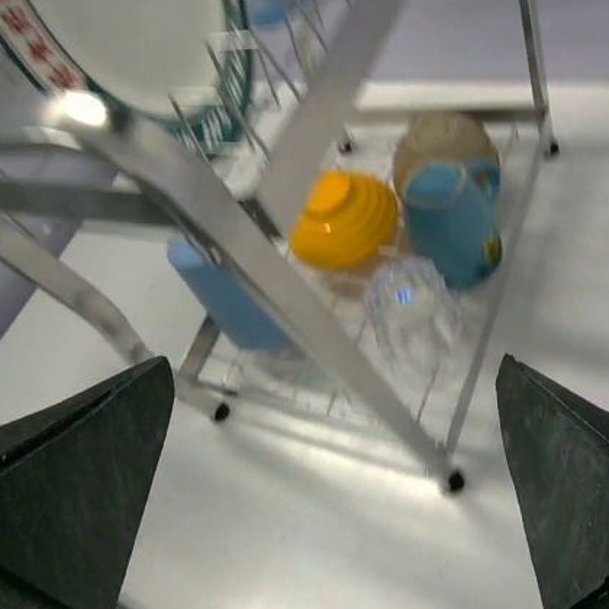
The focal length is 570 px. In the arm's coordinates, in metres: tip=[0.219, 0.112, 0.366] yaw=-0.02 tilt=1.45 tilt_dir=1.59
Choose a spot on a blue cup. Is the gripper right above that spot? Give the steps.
Blue cup: pixel (451, 225)
Going straight down, the gripper lands at: (526, 564)
Offset right in the image ~ -0.004 m
Offset up in the image ~ 0.235 m
Image right, in the arm's axes = (cos(yaw), sin(yaw)) = (cos(-0.02), sin(-0.02)) = (1.000, -0.020)
Image up, in the arm's axes = (-sin(yaw), cos(yaw)) = (0.020, 1.000)
Move = offset right * image right + offset up * image up = -0.004 * (1.000, -0.020) + 0.235 * (0.020, 1.000) = (0.001, 0.235) m
Target = tip + move = (0.219, 0.112) + (0.001, 0.235) = (0.220, 0.347) m
Distance to move = sqrt(0.001**2 + 0.235**2) = 0.235 m
Lined up (within 0.02 m)? 0.235 >= 0.02, so no
